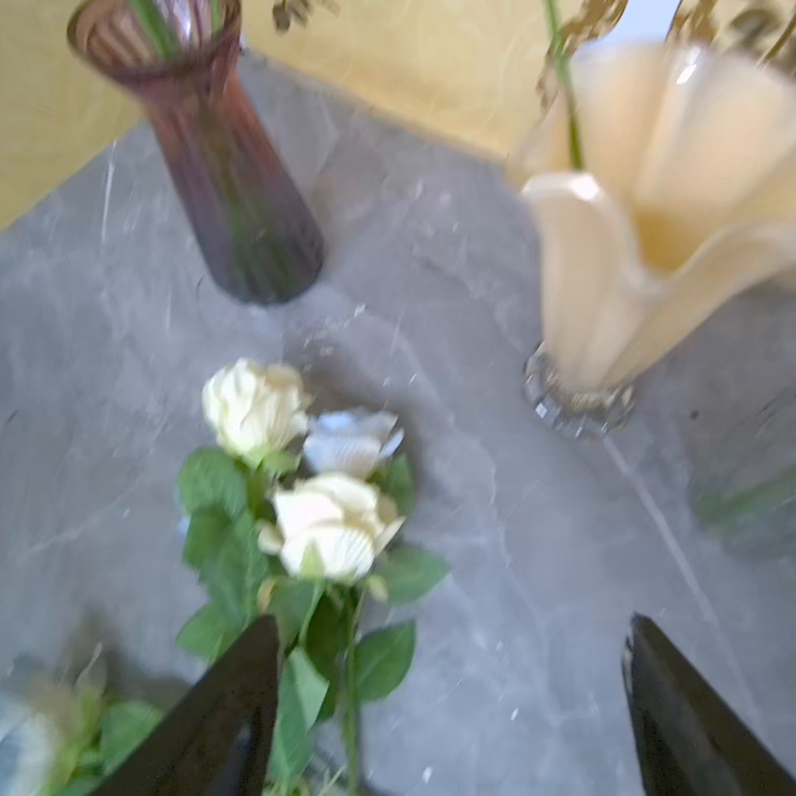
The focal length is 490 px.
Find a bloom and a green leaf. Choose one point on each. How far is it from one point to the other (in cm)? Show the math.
Bloom: at (352, 440), depth ~ 32.8 cm
Green leaf: at (386, 647), depth ~ 32.2 cm
Offset across the image ~ 12.7 cm
Depth offset = 32.8 - 32.2 = 0.6 cm
Straight-line distance = sqrt(offset across the image**2 + depth offset**2) = sqrt(12.7**2 + 0.6**2) = 12.7 cm
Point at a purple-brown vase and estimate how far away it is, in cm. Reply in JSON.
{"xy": [245, 205], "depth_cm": 36.6}
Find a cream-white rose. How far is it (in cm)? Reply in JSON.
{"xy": [254, 398], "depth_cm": 31.7}
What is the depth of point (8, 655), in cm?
32.5
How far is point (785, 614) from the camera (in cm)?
32.9
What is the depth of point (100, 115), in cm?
59.1
